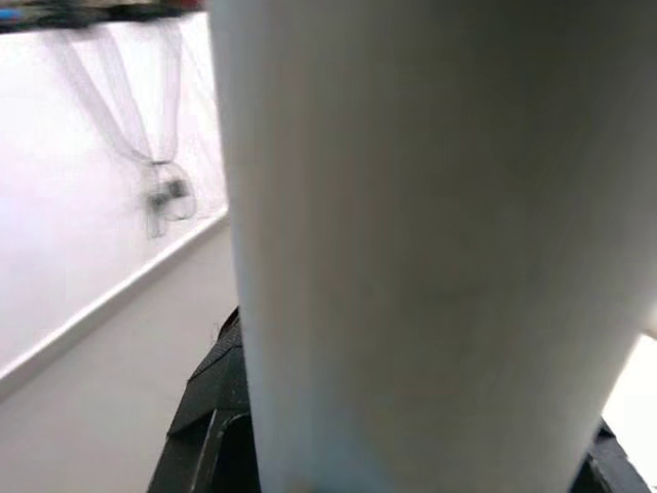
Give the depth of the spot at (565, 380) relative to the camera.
Depth: 0.053m.

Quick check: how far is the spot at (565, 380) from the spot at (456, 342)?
Approximately 0.017m.

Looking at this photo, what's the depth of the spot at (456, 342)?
0.050m.

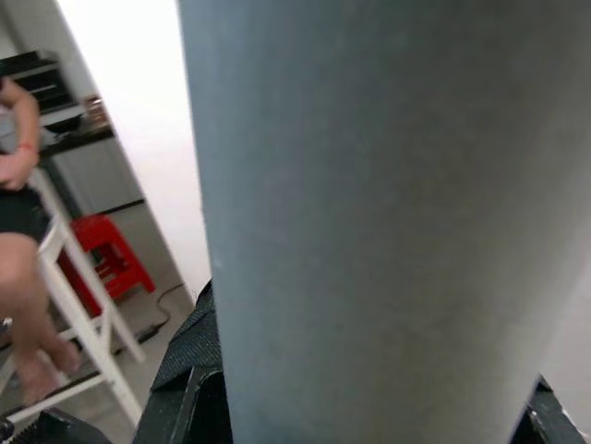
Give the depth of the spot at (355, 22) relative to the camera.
Depth: 0.037m.

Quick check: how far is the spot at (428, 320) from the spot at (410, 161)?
Approximately 0.022m.

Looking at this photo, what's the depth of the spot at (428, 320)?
0.048m.

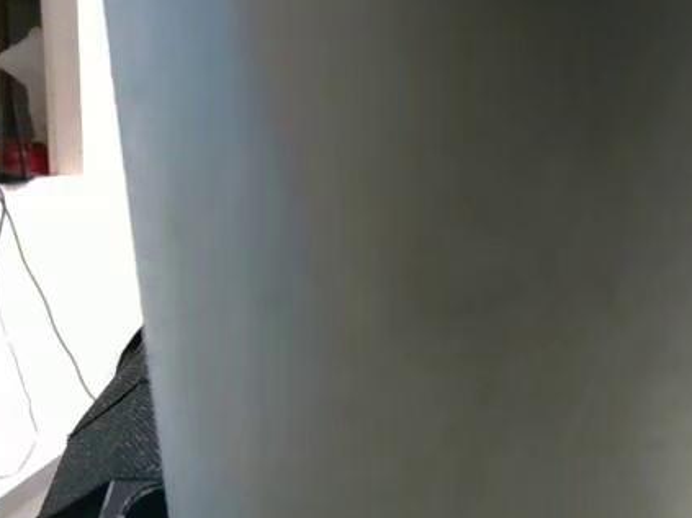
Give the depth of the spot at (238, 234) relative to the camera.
Depth: 0.048m.

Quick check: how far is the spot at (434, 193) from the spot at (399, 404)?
Approximately 0.017m.

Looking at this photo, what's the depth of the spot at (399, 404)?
0.051m.

